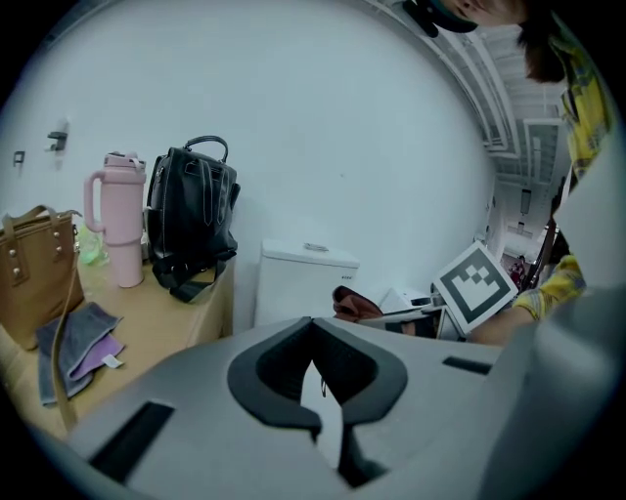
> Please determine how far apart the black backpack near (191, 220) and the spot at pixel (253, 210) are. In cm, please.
28.4 centimetres
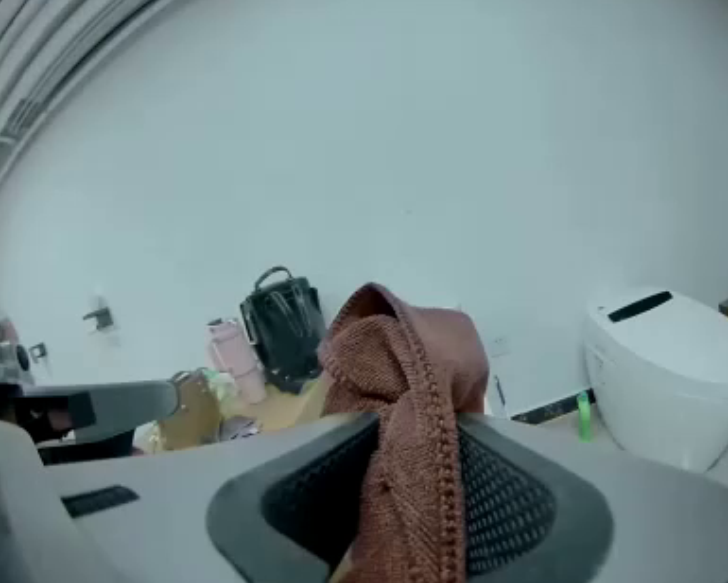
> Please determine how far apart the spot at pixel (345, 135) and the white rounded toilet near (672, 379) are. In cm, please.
129.2 centimetres
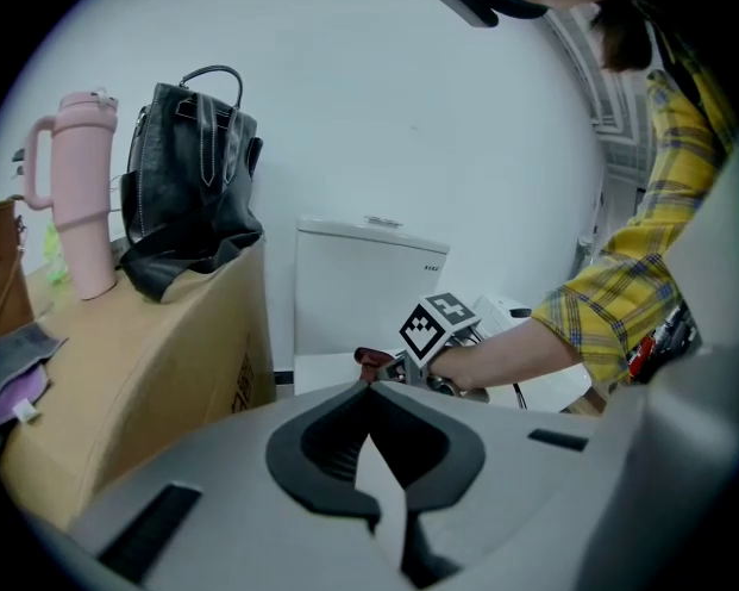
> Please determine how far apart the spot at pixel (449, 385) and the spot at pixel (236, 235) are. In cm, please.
43.5 centimetres
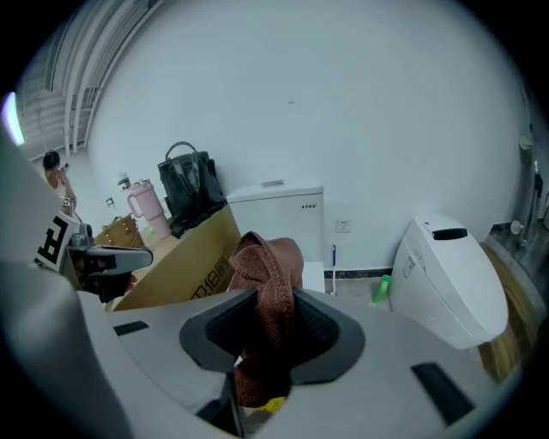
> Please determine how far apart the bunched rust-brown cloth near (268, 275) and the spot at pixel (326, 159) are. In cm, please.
56.5 centimetres
